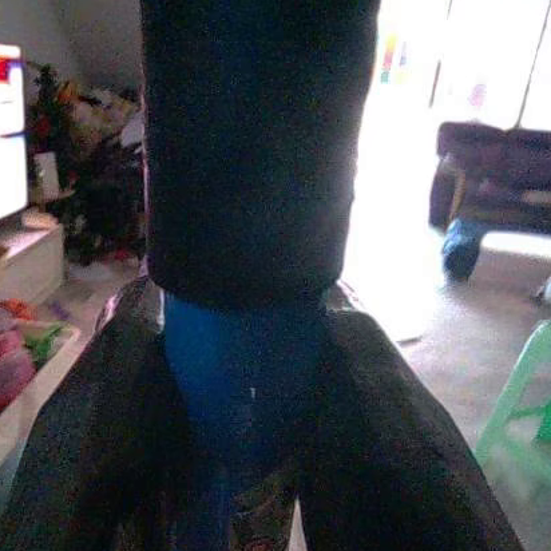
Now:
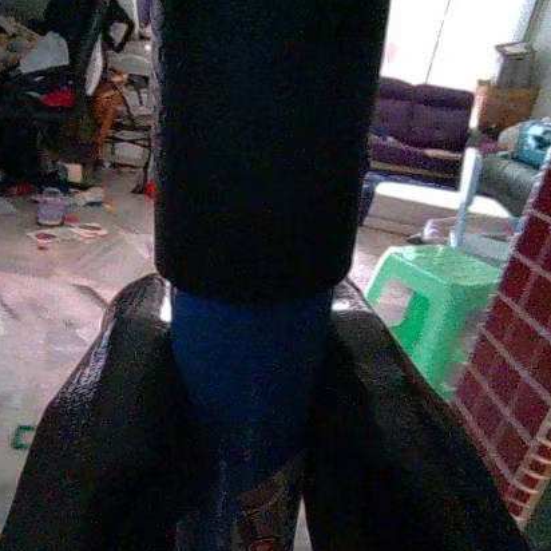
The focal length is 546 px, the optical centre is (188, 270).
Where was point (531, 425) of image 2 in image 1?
out of view
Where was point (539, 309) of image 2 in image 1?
out of view
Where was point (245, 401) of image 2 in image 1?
on the gripper
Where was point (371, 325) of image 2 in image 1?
on the gripper
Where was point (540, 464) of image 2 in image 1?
out of view
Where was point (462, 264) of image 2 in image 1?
out of view
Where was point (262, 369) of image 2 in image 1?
on the gripper
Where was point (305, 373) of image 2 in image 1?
on the gripper
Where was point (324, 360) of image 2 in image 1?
on the gripper
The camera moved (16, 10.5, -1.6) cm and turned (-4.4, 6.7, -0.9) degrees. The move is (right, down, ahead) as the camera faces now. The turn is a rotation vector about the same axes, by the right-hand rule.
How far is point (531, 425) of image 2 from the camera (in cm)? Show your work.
Same point in image 1: out of view, so can't triangulate
Depth ≈ 57.4 cm
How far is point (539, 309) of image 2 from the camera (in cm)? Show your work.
Same point in image 1: out of view, so can't triangulate
Depth ≈ 59.0 cm
